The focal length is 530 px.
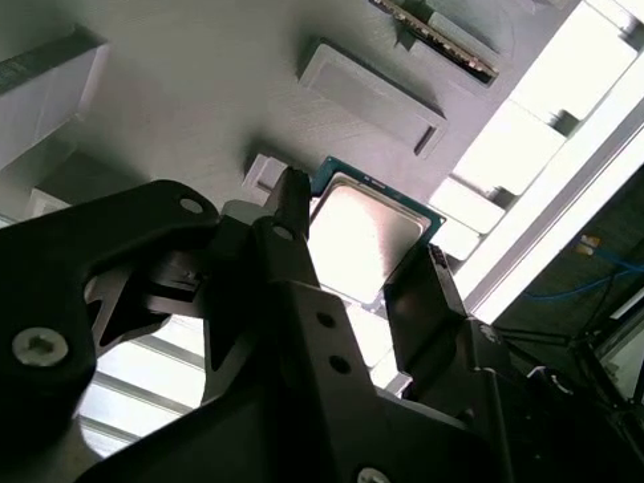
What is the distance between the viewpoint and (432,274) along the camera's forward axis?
0.140m

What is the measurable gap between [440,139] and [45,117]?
0.468 feet

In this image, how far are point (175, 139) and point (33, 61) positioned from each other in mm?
63

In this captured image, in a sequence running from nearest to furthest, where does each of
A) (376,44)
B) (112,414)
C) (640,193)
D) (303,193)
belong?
(303,193) → (376,44) → (112,414) → (640,193)

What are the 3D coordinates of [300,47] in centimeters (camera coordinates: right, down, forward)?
(-0.8, -7.2, 19.9)

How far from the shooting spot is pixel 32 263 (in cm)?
7.6

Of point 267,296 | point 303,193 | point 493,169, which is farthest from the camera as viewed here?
point 493,169

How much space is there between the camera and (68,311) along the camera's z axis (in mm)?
71

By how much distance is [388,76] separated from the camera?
0.666 feet

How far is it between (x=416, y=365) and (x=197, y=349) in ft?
0.594

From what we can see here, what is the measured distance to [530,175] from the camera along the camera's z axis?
23.4 cm

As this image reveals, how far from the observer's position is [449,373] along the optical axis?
11.3 cm

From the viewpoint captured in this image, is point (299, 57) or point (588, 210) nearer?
point (299, 57)

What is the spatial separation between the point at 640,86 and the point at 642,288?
0.944m

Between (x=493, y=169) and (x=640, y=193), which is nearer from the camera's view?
(x=493, y=169)

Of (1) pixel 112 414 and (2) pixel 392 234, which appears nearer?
(2) pixel 392 234

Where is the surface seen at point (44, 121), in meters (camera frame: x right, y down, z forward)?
(-0.093, -0.040, 0.176)

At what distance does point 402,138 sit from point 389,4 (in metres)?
0.053

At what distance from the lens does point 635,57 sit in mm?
209

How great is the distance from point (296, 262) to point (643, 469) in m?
0.076

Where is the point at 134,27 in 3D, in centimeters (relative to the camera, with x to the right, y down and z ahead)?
(-6.9, -7.9, 19.5)

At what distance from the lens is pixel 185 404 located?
0.302 m

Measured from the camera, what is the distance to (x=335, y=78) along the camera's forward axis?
0.196m
